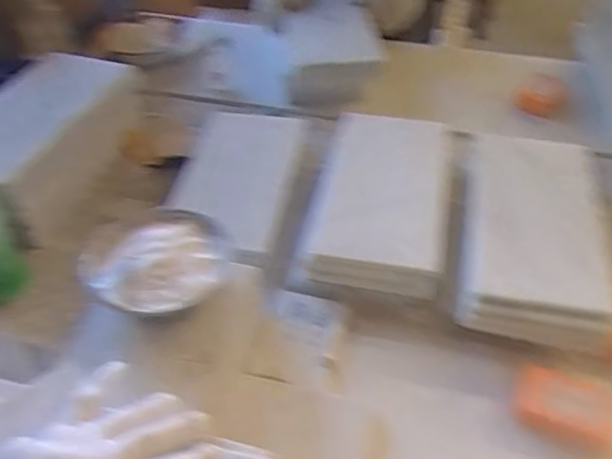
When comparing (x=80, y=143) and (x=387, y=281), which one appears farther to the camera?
(x=80, y=143)

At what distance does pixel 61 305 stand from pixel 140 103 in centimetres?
44.4

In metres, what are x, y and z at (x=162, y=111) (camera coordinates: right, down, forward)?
(-0.260, -0.213, 1.047)

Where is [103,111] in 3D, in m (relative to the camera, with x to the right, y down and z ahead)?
(-0.304, -0.178, 0.869)

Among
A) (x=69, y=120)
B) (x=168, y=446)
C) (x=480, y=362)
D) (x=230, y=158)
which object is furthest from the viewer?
(x=230, y=158)

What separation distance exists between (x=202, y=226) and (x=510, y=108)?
62.2cm

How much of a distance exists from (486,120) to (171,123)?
55.0 cm

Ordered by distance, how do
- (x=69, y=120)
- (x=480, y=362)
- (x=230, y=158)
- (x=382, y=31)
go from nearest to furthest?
1. (x=480, y=362)
2. (x=69, y=120)
3. (x=230, y=158)
4. (x=382, y=31)

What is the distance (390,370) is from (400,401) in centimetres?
4.2

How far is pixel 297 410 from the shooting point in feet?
1.93

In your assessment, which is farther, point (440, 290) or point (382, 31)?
point (382, 31)

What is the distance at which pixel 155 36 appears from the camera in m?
1.14

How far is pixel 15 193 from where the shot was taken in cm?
74.8

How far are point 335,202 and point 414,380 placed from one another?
0.824 feet

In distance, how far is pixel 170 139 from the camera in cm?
95.7

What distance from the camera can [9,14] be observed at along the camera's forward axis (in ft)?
3.19

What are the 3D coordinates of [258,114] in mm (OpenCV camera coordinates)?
(-83, -201, 1006)

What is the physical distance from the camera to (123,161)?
942 mm

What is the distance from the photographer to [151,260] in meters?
0.60

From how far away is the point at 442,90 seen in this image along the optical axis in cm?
101.7

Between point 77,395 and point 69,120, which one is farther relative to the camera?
point 69,120

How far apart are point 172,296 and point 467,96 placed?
683mm

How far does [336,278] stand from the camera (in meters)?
0.70
